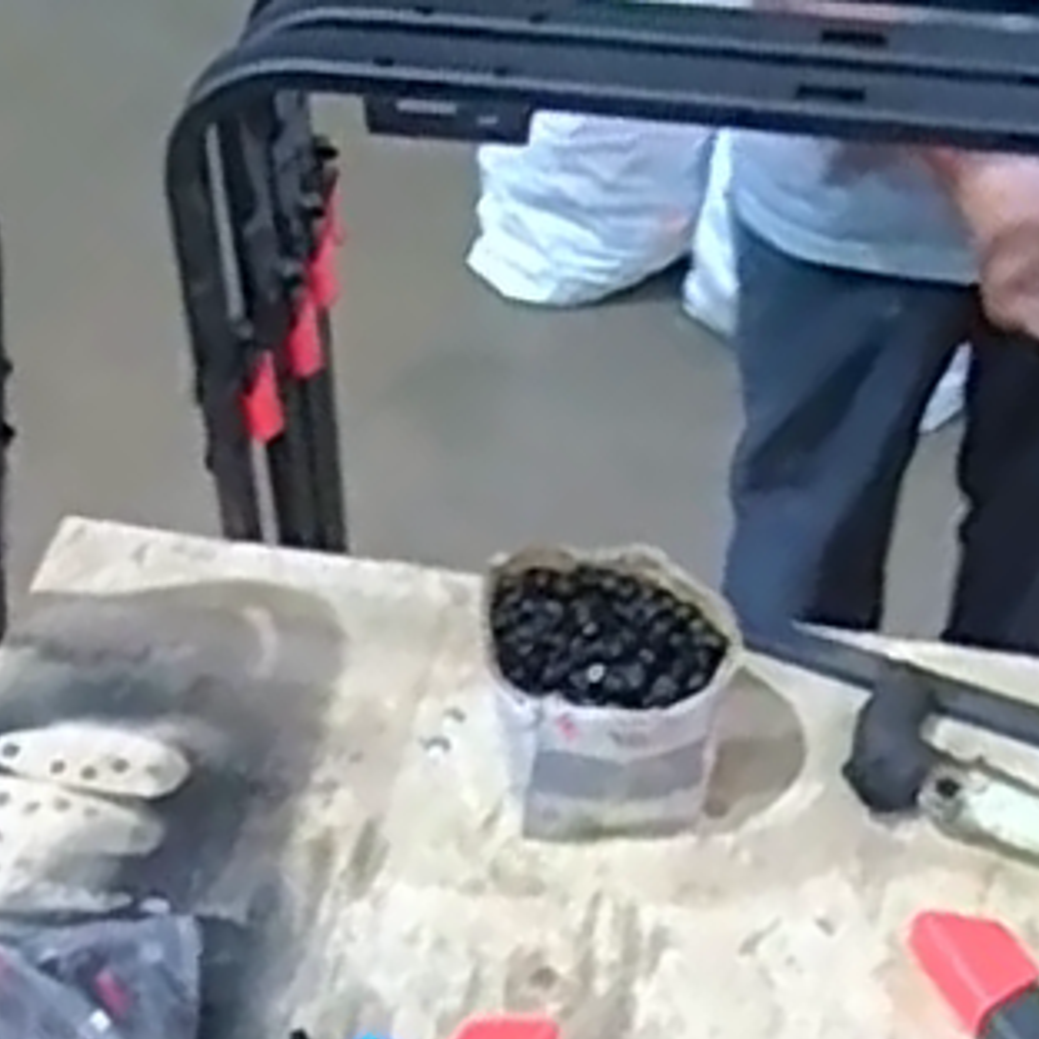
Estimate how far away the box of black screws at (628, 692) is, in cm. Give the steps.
Opposite edges: (617, 547), (615, 835)
Physical span ≈ 13.6 cm
Span in pixels = √((617 − 615)² + (835 − 547)²) = 288 px
Focal length ≈ 2000 px
Depth = focal length × physical span ÷ span in pixels = 2000 × 13.6 ÷ 288 = 94.4 cm
